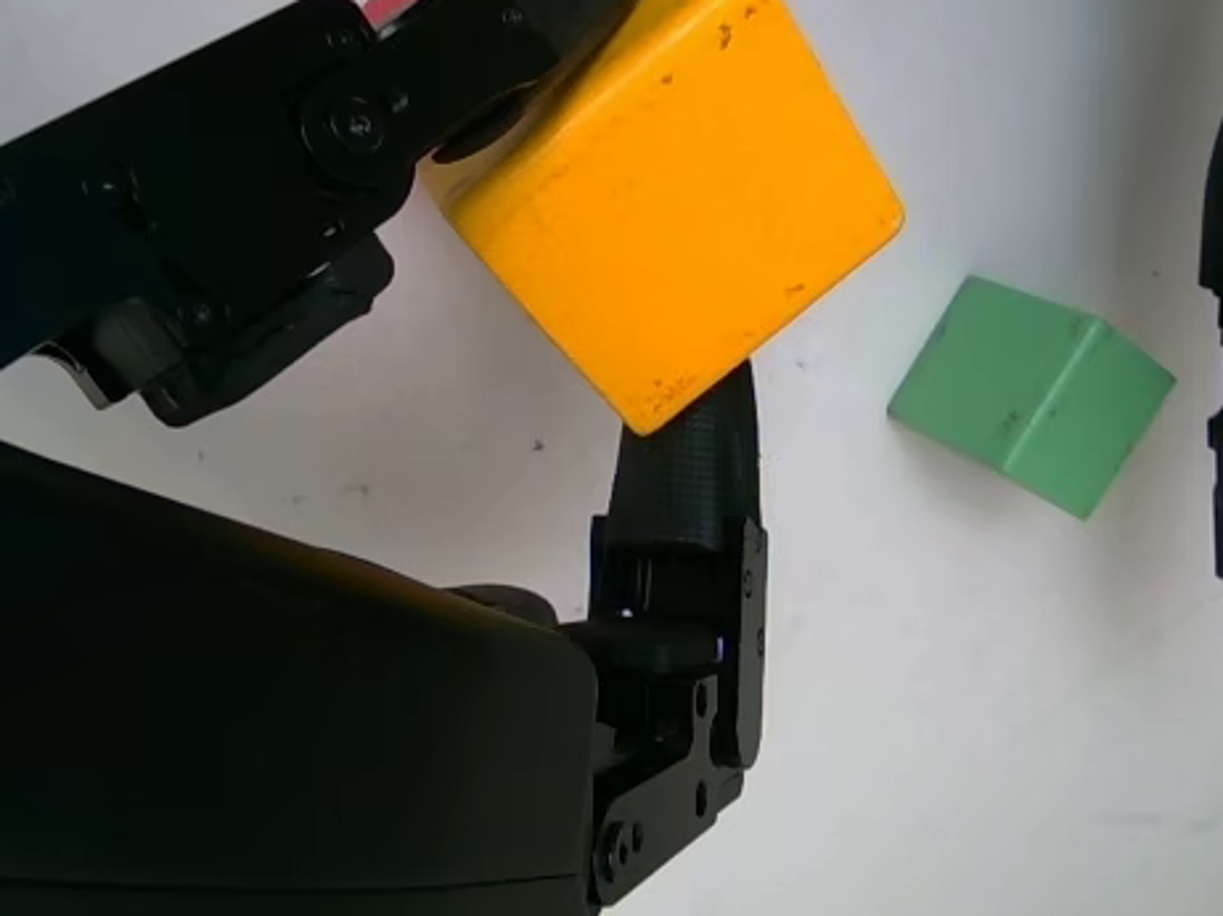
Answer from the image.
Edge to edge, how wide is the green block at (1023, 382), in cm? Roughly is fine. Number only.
6

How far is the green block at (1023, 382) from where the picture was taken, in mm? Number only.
284

